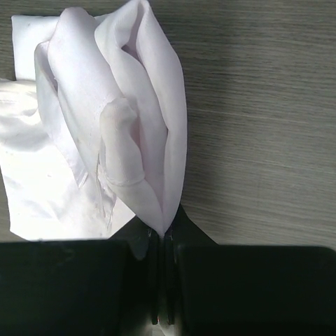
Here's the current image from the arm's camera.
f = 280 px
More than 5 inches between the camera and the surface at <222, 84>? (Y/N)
Y
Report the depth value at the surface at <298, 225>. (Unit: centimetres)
Estimated at 24.1 centimetres.
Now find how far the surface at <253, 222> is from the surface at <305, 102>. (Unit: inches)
Close to 4.4 inches.
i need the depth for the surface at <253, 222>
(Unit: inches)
It's 9.9 inches away.
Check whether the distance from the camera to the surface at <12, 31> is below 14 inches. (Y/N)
Y
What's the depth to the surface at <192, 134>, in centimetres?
It's about 24.1 centimetres away.
